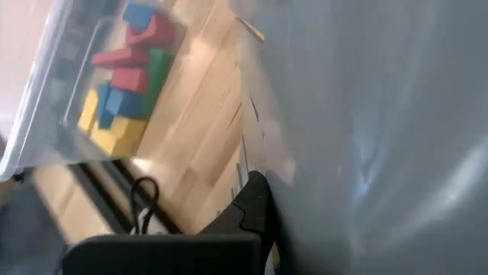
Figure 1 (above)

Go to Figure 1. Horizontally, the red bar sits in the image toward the left.
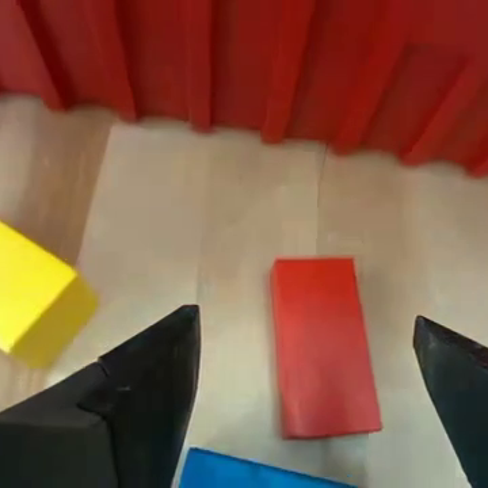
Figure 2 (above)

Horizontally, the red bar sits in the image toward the right.
